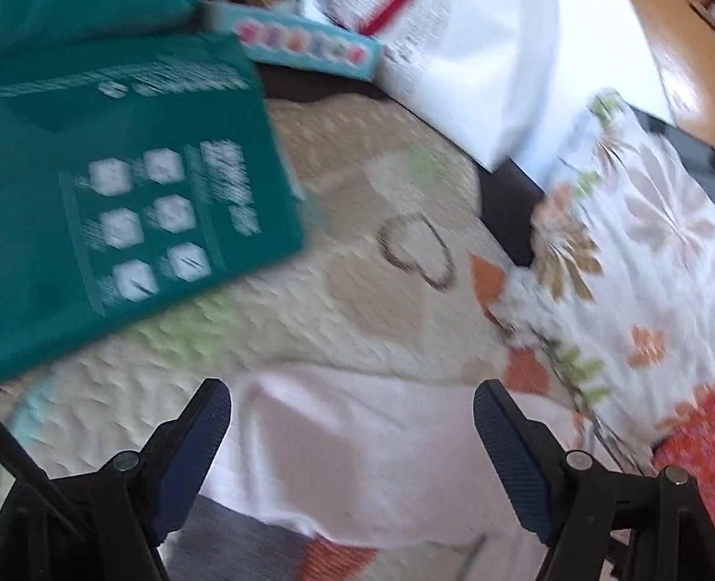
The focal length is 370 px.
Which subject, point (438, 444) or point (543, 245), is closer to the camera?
point (438, 444)

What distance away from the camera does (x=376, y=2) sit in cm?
34.9

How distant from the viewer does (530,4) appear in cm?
36.6

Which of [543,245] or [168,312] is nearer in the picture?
[168,312]

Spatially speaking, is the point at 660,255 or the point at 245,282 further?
the point at 660,255

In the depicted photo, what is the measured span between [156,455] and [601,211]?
0.550 m

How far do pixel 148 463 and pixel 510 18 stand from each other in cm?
56.2

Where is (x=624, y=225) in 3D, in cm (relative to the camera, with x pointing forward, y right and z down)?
(41.5, 37.0, -8.7)

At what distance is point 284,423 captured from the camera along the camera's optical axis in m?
0.236

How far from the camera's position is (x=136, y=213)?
19.9cm

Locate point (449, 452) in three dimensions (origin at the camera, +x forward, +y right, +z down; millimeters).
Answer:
(297, 80, 142)

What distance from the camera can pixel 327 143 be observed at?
0.388 m

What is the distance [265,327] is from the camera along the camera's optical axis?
26.6 centimetres

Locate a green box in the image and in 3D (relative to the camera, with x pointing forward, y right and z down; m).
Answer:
(73, 192), at (0.168, -0.168, -0.057)

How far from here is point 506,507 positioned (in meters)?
0.299

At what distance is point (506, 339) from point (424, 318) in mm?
129

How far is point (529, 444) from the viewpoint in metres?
0.078

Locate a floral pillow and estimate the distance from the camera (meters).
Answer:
[637, 265], 0.407 meters

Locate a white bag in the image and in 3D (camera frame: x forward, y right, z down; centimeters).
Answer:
[455, 47], at (40.0, 13.0, -31.7)

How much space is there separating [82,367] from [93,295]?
45 millimetres

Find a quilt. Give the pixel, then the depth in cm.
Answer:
(346,289), 33.4 cm
